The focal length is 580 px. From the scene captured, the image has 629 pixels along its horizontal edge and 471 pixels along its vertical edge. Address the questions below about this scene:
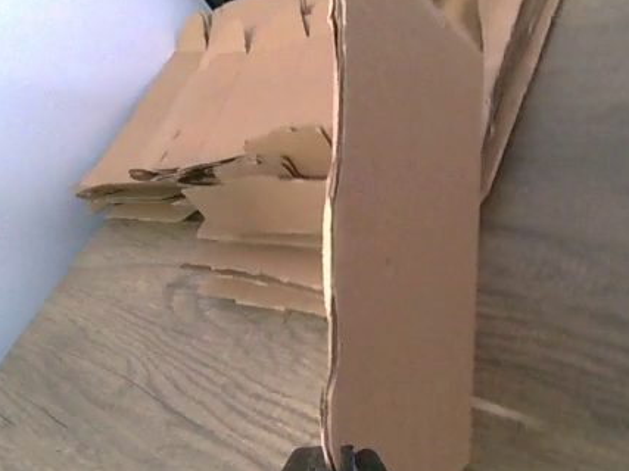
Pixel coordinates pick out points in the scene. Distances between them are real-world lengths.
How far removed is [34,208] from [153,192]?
0.709 ft

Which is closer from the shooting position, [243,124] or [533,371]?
[533,371]

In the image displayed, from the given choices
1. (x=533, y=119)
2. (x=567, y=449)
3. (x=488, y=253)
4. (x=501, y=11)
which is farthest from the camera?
(x=501, y=11)

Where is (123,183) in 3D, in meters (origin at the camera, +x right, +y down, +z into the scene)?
(-0.208, -0.056, 0.631)

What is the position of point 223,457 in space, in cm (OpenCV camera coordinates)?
(-6.8, 16.4, 41.6)

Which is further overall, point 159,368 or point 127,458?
point 159,368

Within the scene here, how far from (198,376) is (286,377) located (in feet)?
0.30

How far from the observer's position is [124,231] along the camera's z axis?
2.264 ft

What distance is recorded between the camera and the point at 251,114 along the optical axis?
2.096ft

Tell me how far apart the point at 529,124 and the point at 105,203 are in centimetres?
49.7

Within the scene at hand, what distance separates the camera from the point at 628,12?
0.47 m

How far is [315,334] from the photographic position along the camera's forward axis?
0.44 meters

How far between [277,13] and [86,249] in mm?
373

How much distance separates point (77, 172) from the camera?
30.59 inches

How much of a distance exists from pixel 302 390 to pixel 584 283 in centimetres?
20.5

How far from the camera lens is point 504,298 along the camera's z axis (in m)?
0.37

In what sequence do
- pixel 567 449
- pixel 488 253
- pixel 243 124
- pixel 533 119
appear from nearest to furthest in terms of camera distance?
pixel 567 449 < pixel 488 253 < pixel 533 119 < pixel 243 124

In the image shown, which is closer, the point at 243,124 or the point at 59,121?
the point at 243,124

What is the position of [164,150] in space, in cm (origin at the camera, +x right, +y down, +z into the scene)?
(-17.3, -9.7, 67.4)

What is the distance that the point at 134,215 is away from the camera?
0.66 meters

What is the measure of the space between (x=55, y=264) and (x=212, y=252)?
355mm

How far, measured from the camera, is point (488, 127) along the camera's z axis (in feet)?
1.44

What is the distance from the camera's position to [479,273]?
394mm
